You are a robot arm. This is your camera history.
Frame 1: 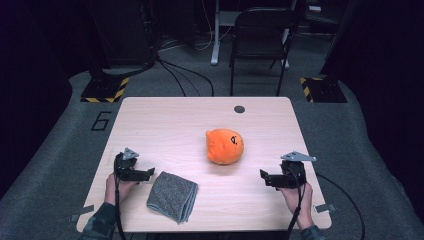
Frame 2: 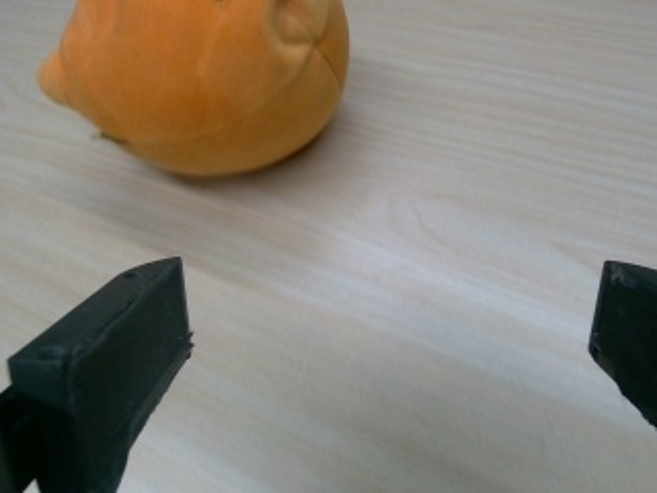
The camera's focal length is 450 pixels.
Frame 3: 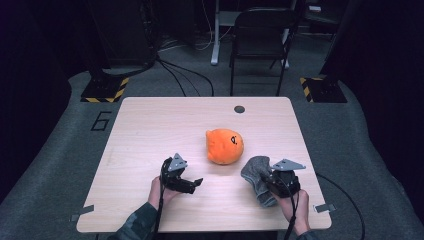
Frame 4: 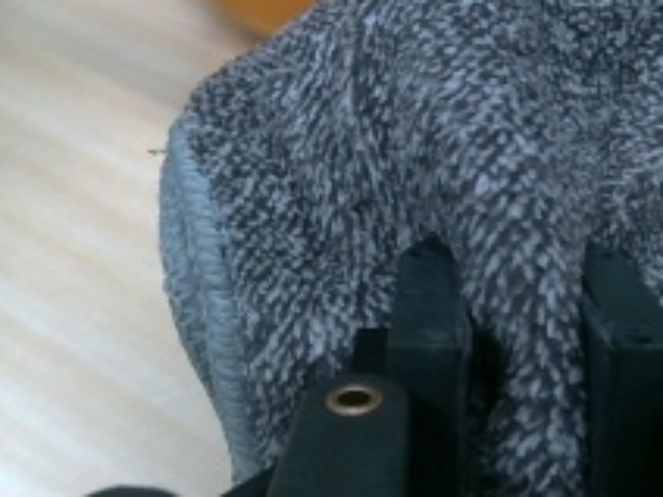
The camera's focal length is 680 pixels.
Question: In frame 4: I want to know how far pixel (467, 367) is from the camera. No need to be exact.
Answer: 79 mm

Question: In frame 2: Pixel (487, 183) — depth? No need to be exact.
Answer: 226 mm

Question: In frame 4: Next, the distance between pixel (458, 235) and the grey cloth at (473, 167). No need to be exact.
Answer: 9 mm

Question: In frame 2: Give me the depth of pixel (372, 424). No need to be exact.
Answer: 173 mm

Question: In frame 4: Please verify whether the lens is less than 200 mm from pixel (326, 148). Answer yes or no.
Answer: Yes

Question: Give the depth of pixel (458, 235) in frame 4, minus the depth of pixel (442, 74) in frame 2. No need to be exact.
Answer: -185 mm

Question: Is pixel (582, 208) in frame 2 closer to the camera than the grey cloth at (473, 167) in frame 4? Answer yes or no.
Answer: No

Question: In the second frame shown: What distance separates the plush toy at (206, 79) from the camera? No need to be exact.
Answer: 180 mm

